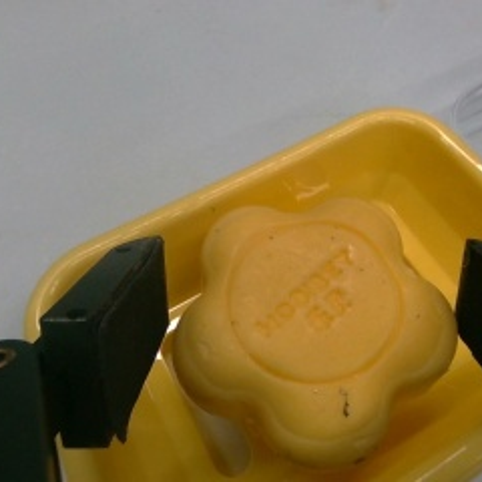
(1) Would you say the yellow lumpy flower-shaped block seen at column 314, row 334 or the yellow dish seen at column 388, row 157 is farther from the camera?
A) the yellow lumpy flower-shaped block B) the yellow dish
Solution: B) the yellow dish
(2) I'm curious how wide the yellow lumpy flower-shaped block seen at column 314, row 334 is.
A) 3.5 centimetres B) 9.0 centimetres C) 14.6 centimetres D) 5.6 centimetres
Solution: D) 5.6 centimetres
